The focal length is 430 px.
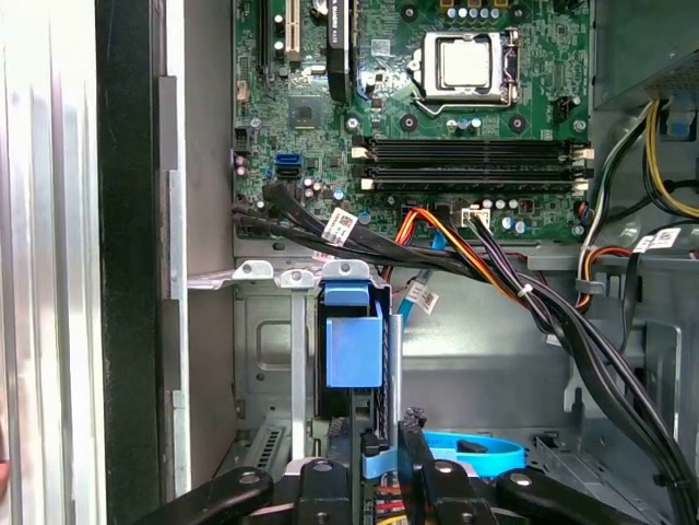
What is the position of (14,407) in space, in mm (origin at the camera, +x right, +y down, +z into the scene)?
(-253, 106, 322)

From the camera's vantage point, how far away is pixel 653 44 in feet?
0.812

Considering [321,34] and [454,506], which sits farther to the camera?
[321,34]

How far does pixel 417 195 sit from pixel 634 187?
0.159 m

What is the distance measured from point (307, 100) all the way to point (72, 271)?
21.3 centimetres

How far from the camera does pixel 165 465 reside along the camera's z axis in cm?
14.8

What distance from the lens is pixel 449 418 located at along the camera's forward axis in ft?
1.057

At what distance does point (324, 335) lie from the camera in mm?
164

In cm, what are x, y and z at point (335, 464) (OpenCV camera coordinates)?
(-0.4, 5.2, 11.5)

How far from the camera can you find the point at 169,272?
14.8 cm

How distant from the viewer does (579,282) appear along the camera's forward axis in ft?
0.928

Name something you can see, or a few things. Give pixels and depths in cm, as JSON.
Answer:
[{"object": "cage", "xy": [262, 360], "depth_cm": 31.6}, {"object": "disk", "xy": [354, 351], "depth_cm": 16.1}]

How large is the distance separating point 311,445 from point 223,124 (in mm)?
204

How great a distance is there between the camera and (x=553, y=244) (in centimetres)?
30.9

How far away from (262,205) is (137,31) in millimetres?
152

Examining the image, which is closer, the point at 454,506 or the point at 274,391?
the point at 454,506

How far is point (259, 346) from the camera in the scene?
316 mm
